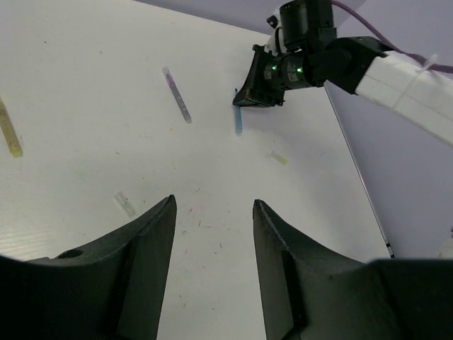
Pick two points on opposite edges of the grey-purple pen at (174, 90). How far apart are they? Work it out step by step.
Real size ≈ 12.5 cm
Endpoints: (164, 67), (189, 123)
Size in the image = √((189 - 164)² + (123 - 67)²) = 61 px
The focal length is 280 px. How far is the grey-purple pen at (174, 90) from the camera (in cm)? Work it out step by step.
Distance = focal length × real size / size in the image = 280 × 12.5 / 61 = 57.4 cm
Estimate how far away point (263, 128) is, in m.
0.621
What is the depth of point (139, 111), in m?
0.484
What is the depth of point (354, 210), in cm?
67.7
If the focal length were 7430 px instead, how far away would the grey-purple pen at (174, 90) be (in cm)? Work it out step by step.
Distance = focal length × real size / size in the image = 7430 × 12.5 / 61 = 1522.5 cm
